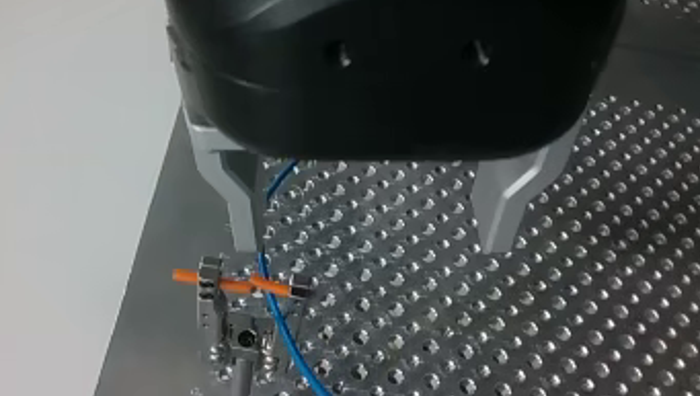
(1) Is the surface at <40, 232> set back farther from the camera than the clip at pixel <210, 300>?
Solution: yep
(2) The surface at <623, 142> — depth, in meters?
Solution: 0.477 m
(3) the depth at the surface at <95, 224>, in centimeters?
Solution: 36.1 cm
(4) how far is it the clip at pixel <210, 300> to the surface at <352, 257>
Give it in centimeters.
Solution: 20.2 cm
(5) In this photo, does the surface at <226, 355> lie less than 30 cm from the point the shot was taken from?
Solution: yep
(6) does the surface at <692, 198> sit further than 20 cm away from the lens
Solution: yep
